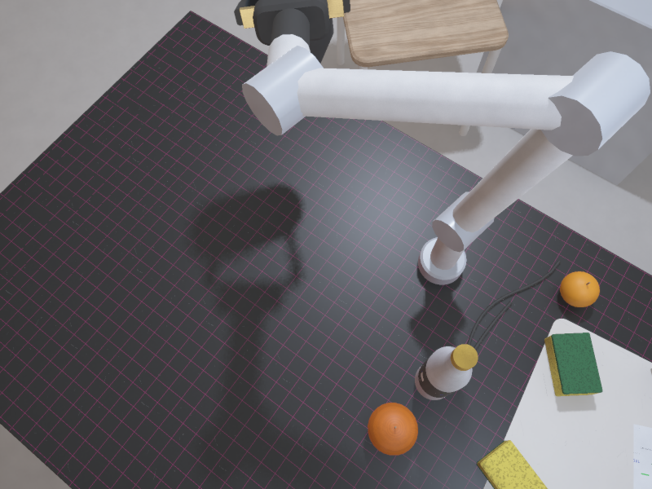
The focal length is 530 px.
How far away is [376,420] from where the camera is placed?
78.0 cm

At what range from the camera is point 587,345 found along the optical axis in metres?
0.836

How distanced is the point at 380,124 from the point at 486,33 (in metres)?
0.632

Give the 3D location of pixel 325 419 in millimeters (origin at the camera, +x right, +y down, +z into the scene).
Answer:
(-1, 278, 839)

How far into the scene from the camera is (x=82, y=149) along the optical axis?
103.3cm

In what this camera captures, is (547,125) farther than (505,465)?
No

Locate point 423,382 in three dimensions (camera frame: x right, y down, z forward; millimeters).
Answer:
(145, 206, 787)

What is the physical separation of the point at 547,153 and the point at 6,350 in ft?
2.894

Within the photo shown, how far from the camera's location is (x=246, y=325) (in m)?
0.897

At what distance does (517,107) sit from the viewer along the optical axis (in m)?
0.445

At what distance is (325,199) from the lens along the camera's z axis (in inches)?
38.70

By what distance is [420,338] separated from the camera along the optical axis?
884 millimetres

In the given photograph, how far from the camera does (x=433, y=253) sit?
873 millimetres

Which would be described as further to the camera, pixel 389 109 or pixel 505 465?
pixel 505 465

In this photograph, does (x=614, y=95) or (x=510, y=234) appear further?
(x=510, y=234)

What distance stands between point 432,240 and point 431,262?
0.043m

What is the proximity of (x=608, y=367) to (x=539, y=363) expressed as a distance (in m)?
0.110
